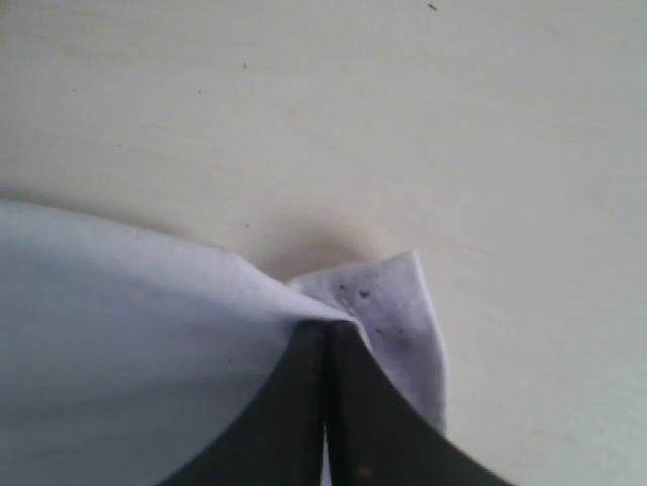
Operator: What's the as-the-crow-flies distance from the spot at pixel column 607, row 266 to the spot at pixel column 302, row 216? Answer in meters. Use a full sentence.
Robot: The estimated distance from the spot at pixel column 302, row 216 to the spot at pixel column 607, row 266 is 0.077m.
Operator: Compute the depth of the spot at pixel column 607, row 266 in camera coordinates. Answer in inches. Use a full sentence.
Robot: The distance from the camera to the spot at pixel column 607, row 266 is 5.0in.
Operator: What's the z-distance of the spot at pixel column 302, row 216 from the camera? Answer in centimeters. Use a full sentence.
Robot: Looking through the camera, the spot at pixel column 302, row 216 is about 12.5cm away.
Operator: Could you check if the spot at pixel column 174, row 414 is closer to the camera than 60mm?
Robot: No
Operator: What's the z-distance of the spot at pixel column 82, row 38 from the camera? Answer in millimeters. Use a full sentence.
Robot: From the lens, the spot at pixel column 82, row 38 is about 132mm away.
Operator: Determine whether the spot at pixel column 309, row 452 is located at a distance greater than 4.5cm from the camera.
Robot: Yes
